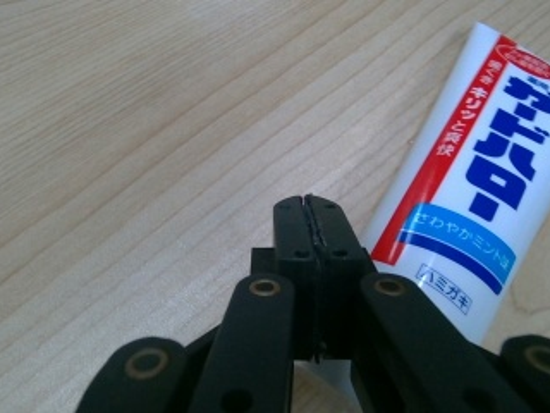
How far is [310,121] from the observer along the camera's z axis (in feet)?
0.485

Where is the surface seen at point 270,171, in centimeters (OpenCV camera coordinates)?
(-0.2, -1.3, 14.0)

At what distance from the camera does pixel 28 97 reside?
0.483ft

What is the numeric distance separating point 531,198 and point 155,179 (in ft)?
0.428

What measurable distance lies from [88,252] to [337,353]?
0.306 ft

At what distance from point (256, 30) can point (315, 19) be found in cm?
2.6

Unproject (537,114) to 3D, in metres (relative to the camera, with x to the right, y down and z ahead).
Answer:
(0.092, -0.032, 0.133)

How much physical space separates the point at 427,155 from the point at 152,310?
0.355 ft

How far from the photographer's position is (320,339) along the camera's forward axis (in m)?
0.080

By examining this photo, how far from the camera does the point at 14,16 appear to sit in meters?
0.160

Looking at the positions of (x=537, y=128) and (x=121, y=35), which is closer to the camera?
(x=537, y=128)

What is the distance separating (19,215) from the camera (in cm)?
13.1

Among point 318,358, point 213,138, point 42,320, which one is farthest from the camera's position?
point 213,138

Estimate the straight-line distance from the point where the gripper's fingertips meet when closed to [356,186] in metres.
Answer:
0.038

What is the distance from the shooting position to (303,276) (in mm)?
77

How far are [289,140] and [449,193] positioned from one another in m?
0.060

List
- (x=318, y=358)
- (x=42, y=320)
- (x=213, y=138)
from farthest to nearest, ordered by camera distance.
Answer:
1. (x=213, y=138)
2. (x=42, y=320)
3. (x=318, y=358)

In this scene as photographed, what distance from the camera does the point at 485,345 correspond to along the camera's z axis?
122 millimetres

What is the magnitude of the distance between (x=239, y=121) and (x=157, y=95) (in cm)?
3.6

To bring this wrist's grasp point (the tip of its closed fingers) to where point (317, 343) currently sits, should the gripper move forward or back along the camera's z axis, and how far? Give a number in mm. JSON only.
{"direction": "back", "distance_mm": 32}

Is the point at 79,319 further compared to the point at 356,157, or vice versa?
the point at 356,157

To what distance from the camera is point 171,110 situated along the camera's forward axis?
14.7cm

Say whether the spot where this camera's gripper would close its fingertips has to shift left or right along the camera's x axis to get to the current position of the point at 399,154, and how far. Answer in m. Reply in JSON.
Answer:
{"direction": "right", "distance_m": 0.041}

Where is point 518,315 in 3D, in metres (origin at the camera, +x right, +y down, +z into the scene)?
(0.082, 0.037, 0.127)

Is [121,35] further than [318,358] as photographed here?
Yes

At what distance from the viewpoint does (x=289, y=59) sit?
0.157 m

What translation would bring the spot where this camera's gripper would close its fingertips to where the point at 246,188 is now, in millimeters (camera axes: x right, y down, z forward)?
(-17, -9, 26)
